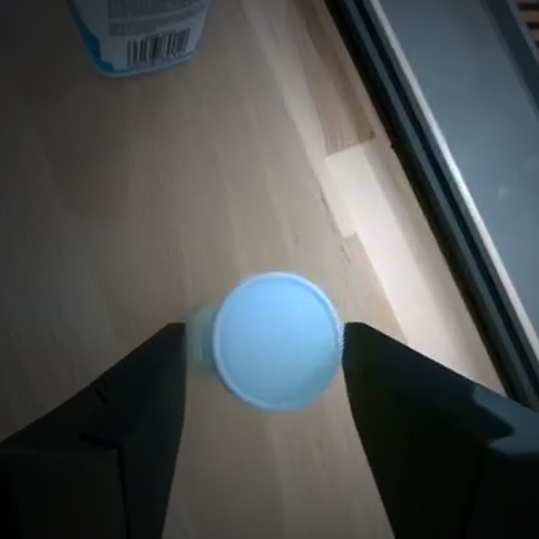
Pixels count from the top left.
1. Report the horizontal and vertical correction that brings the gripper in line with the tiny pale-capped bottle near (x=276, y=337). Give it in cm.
Shift it 0.2 cm to the left and 0.8 cm up.
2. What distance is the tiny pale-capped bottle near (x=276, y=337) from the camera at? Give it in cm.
It's roughly 9.8 cm from the lens.
